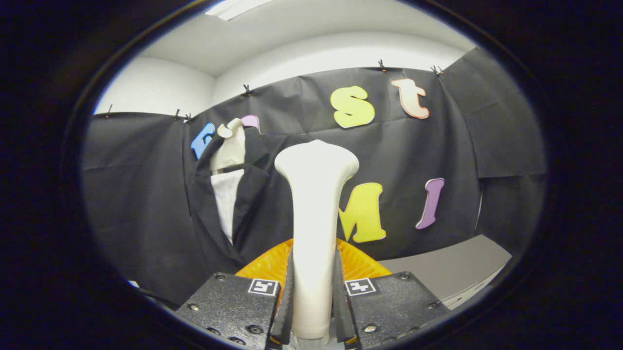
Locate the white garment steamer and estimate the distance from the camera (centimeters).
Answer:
(315, 218), 11.8 centimeters

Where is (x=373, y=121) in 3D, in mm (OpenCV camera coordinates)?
(258, -287, 627)

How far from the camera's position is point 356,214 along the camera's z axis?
63.3 centimetres

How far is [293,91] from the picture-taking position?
712 millimetres

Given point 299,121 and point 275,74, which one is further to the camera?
point 275,74

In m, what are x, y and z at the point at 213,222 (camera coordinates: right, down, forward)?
(-0.238, 0.121, 0.295)

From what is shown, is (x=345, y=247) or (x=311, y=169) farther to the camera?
(x=311, y=169)

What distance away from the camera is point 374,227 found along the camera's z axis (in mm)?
625

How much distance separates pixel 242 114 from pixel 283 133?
1.137 ft

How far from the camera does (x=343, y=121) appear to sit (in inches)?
25.58

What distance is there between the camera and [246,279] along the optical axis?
61 mm

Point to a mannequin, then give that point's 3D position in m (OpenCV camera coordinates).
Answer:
(231, 146), at (-0.206, -0.086, 0.337)

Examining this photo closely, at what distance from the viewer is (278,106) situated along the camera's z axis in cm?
74.2

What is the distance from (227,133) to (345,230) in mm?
610

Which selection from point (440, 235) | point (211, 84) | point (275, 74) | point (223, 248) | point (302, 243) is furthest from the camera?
point (211, 84)

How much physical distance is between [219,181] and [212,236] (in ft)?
0.493

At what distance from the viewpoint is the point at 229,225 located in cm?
30.5

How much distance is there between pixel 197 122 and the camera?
84.4 centimetres

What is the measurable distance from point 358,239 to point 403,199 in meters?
0.285
